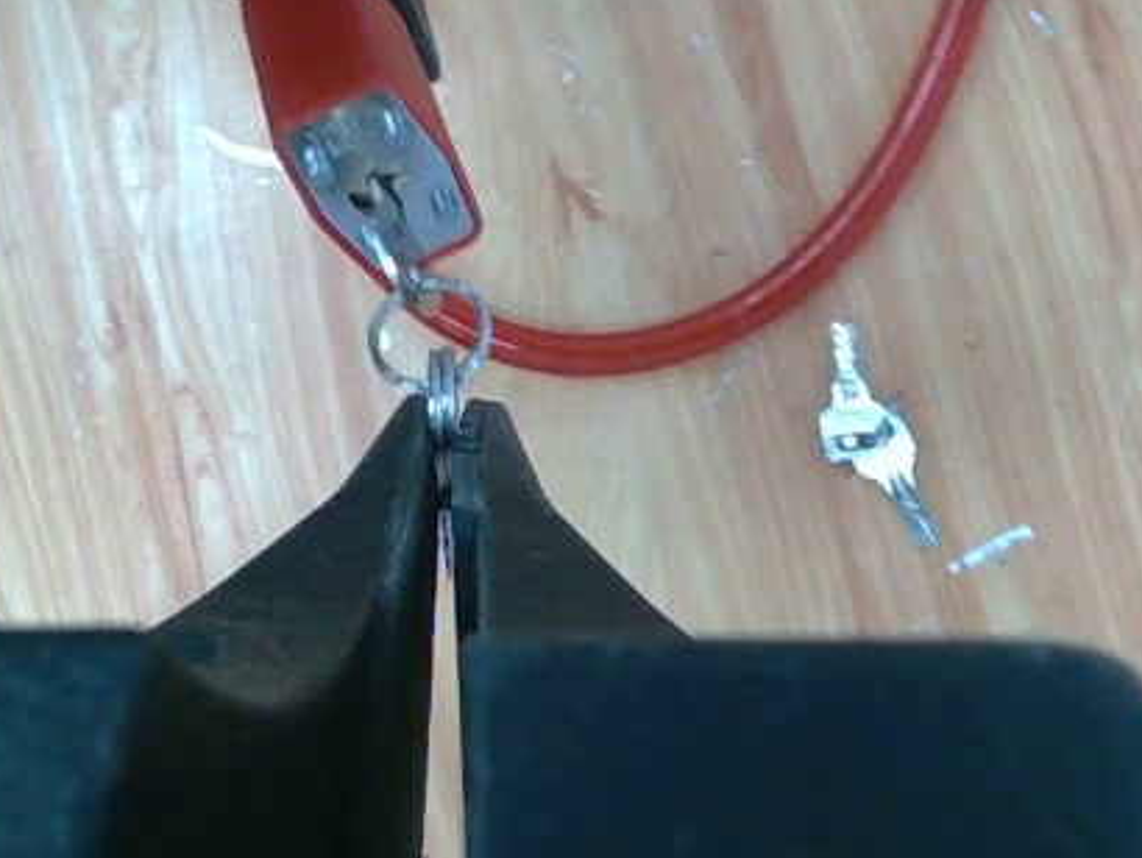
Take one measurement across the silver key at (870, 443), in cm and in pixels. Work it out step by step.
Real size: about 5.5 cm
Edges: (833, 377), (927, 545)
Size in pixels = sqrt((927 - 833)^2 + (545 - 377)^2) = 193 px
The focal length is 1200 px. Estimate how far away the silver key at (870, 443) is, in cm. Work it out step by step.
Depth = focal length * real size / size in pixels = 1200 * 5.5 / 193 = 34.2 cm
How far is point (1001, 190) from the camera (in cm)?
35.5
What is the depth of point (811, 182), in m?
0.358
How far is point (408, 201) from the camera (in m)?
0.149
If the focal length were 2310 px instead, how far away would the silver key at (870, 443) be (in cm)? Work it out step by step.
Depth = focal length * real size / size in pixels = 2310 * 5.5 / 193 = 65.8 cm
